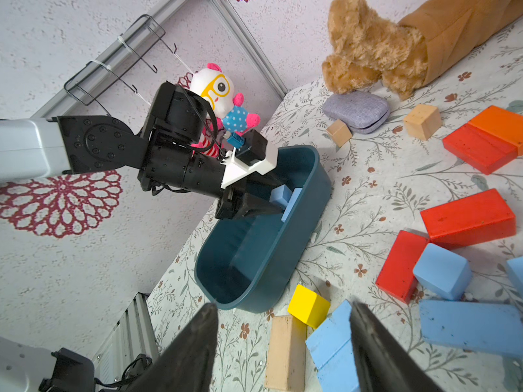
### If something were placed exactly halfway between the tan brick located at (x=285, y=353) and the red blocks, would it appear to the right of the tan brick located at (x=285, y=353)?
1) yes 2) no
1

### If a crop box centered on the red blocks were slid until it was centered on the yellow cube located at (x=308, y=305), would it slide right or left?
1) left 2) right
1

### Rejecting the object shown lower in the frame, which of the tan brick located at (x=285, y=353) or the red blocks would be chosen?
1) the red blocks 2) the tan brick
1

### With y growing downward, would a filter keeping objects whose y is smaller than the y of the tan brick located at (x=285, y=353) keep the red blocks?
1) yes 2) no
1

